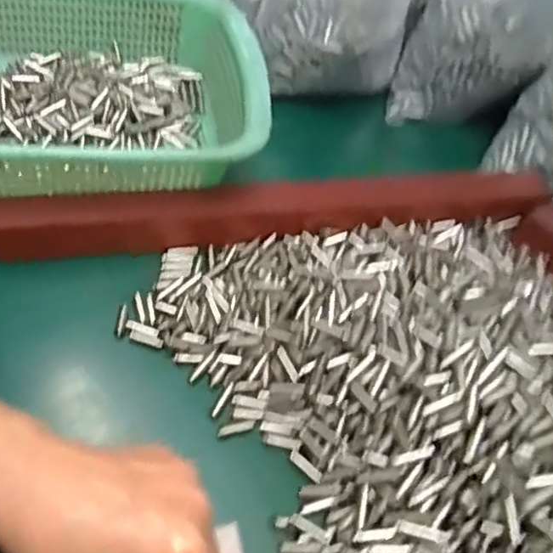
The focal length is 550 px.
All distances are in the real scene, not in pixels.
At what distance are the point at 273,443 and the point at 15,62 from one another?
385 mm

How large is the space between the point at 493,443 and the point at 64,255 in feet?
0.88

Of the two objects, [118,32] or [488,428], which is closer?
[488,428]

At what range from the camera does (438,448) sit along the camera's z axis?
0.988 ft

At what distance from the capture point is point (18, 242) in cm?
33.0

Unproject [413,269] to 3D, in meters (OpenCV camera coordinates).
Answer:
(0.082, -0.006, 0.367)

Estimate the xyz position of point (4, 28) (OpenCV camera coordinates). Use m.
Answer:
(-0.234, -0.215, 0.430)

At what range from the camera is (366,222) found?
409mm

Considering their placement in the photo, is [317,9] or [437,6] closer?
[317,9]

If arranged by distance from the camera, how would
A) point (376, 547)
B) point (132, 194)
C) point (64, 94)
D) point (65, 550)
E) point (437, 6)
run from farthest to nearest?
point (437, 6) → point (64, 94) → point (132, 194) → point (376, 547) → point (65, 550)

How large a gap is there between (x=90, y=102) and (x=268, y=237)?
0.17 meters

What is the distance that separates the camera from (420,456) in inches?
11.78

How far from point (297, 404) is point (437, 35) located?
0.35 meters

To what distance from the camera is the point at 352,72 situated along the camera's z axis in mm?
482

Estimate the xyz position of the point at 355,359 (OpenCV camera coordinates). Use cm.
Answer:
(4.1, 4.5, 32.7)

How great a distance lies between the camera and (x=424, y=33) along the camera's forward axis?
51.4 centimetres

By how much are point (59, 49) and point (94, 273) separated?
0.772 feet

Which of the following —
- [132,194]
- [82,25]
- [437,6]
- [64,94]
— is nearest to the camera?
[132,194]

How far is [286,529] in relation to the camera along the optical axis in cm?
29.7

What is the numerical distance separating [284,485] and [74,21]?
401 millimetres

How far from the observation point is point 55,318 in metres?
0.35

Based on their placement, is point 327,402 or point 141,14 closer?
point 327,402

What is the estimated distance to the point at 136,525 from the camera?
212 mm
